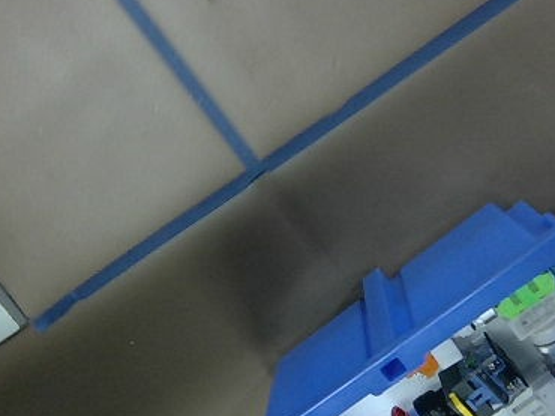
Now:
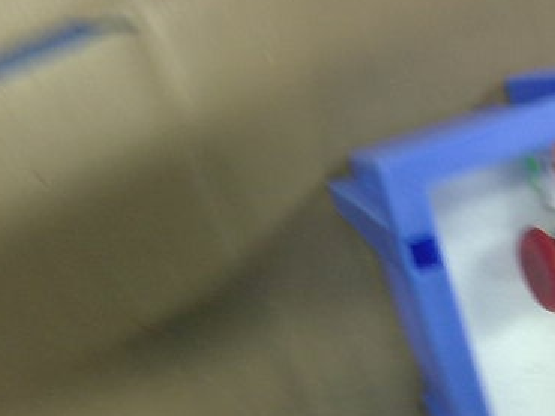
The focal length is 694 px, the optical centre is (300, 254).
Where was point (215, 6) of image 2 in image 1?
out of view
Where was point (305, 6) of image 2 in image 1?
out of view
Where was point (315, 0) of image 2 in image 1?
out of view
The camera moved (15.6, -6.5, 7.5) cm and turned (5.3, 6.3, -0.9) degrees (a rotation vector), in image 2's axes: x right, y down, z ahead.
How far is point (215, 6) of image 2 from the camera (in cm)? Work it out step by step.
In image 1: out of view, so can't triangulate
Depth by eye ≈ 31.4 cm
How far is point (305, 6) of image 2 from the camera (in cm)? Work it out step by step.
In image 1: out of view, so can't triangulate
Depth by eye ≈ 31.7 cm
